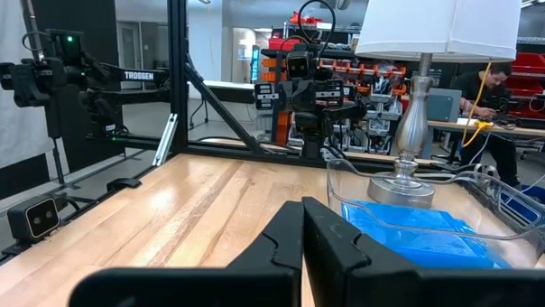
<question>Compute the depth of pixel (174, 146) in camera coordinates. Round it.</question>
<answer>Roughly 77 cm.</answer>
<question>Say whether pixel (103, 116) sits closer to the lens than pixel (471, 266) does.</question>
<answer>No.</answer>
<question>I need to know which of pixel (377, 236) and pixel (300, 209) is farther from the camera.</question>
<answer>Pixel (377, 236).</answer>
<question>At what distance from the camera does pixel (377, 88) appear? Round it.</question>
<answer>Roughly 206 cm.</answer>
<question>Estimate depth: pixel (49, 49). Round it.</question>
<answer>Roughly 68 cm.</answer>
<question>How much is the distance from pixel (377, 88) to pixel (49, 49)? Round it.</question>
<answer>Roughly 188 cm.</answer>
